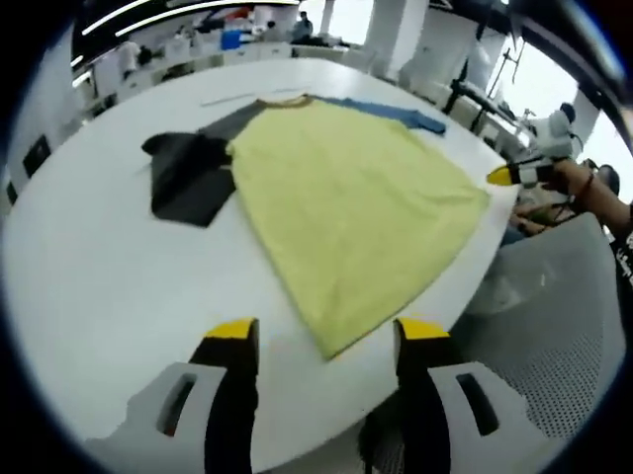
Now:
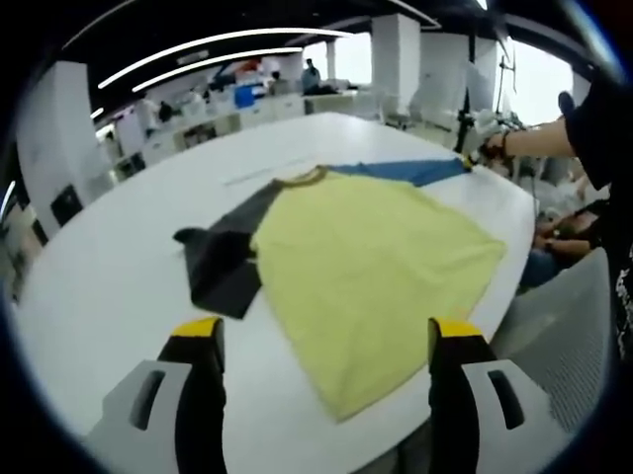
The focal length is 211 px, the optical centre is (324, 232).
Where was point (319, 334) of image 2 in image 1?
[300, 244]
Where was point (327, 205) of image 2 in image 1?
[313, 125]
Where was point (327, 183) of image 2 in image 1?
[314, 108]
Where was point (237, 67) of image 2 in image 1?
[228, 13]
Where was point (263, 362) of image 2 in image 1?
[230, 278]
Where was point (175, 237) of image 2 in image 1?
[144, 147]
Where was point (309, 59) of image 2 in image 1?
[303, 12]
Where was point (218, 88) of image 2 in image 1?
[204, 32]
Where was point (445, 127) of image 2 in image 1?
[432, 100]
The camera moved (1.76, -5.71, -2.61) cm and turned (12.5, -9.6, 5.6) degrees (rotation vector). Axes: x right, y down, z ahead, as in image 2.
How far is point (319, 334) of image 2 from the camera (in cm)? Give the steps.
Match in image 1: (300, 244)
Lens distortion: too large to triangulate
Depth by eye ≈ 20.5 cm
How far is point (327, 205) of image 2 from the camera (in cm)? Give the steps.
Match in image 1: (313, 125)
Lens distortion: too large to triangulate
Depth by eye ≈ 37.3 cm
